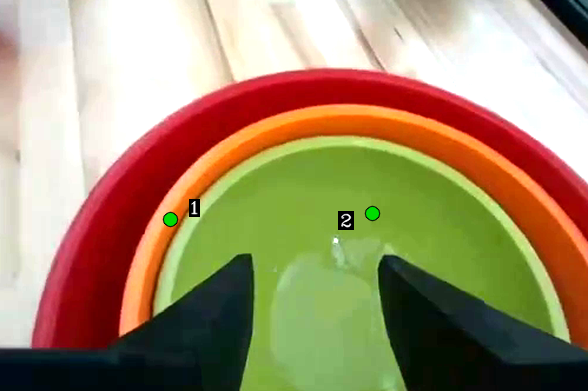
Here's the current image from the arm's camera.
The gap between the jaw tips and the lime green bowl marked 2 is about 0.134 m.
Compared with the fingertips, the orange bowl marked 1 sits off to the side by 0.062 m left.
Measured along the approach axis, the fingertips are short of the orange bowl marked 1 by 0.072 m.
